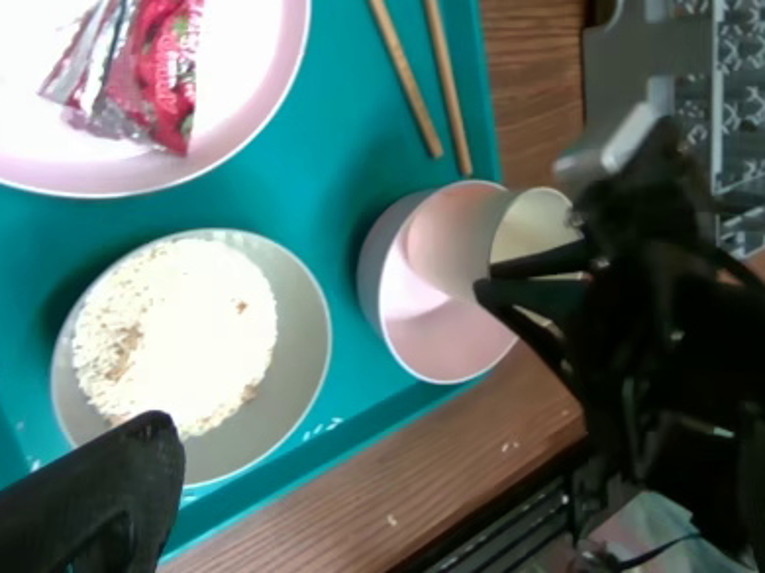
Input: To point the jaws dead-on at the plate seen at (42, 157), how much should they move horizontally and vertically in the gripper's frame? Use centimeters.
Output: 17.7 centimeters left, then 2.0 centimeters down
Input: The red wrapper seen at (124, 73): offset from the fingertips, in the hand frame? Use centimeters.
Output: 14.1 centimeters left, then 1.2 centimeters up, then 19.2 centimeters forward
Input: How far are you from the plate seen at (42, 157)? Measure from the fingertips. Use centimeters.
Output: 25.2 centimeters
